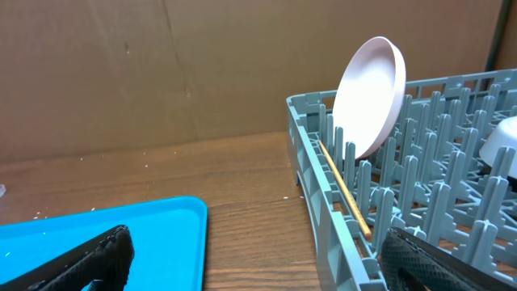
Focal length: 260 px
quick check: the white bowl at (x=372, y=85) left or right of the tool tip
I'd say right.
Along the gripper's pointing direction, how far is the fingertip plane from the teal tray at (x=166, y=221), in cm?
Something like 22.9 cm.
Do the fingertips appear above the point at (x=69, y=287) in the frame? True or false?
True.
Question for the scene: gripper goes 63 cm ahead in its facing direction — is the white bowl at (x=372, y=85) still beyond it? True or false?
false
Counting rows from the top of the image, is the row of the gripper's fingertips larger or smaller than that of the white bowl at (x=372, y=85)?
The row number is larger for the gripper's fingertips.
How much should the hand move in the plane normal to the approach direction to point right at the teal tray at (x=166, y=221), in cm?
Go 13.4 cm to the left and 19.1 cm down.
